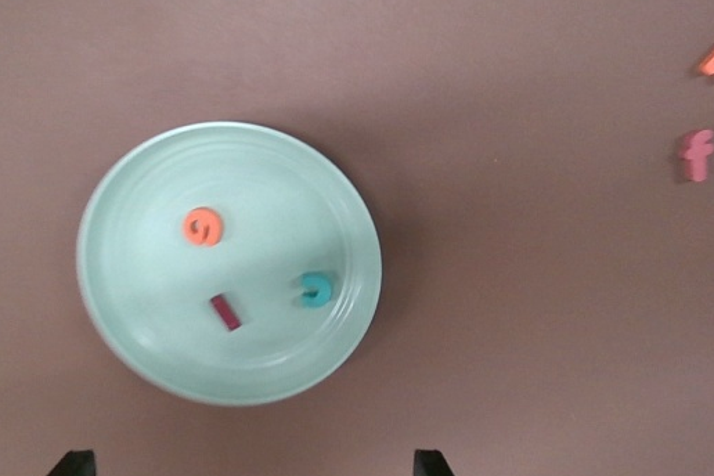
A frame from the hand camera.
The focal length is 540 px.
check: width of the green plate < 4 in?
no
